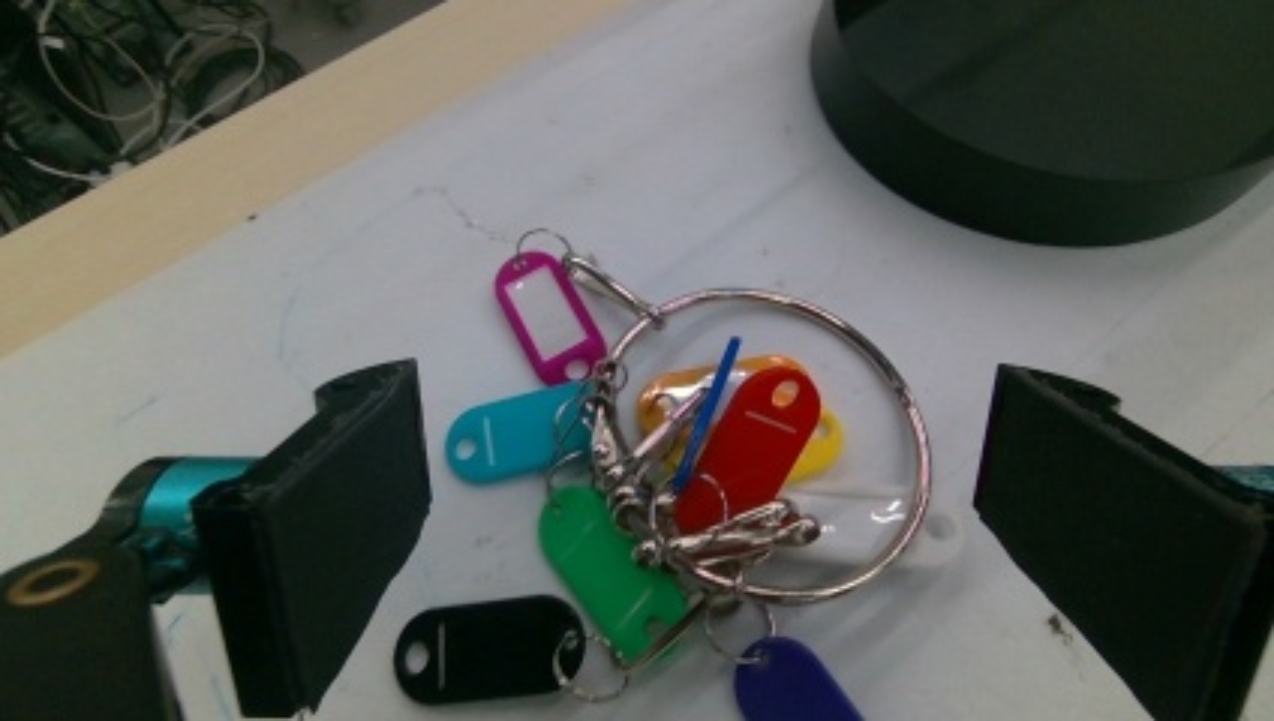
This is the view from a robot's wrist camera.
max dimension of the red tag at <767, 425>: 4.2 cm
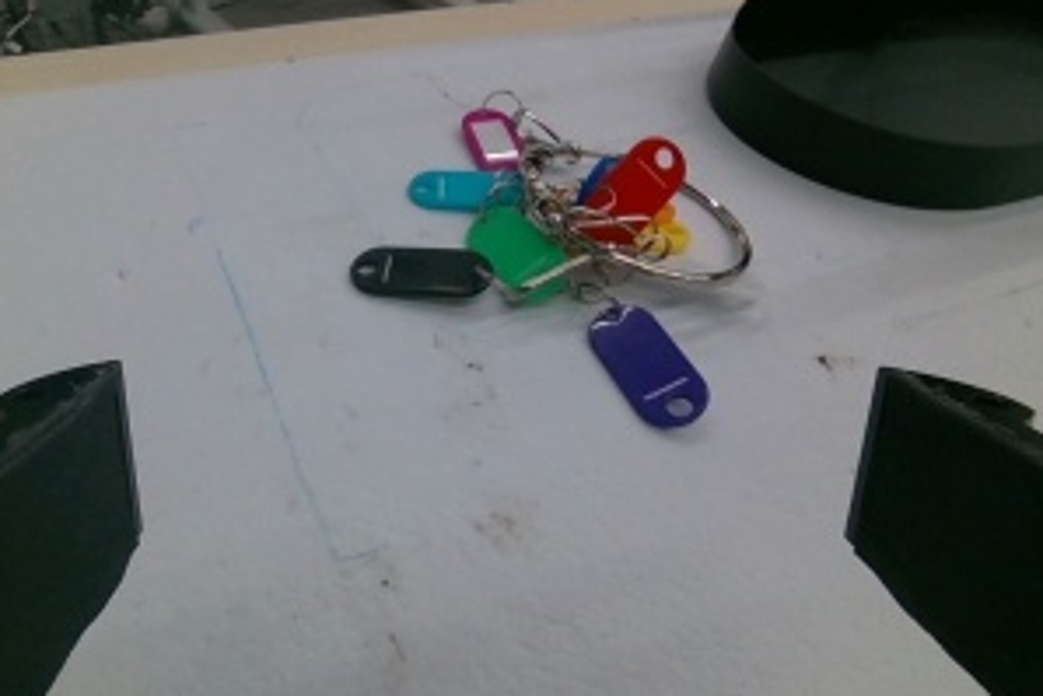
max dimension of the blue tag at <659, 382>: 4.5 cm
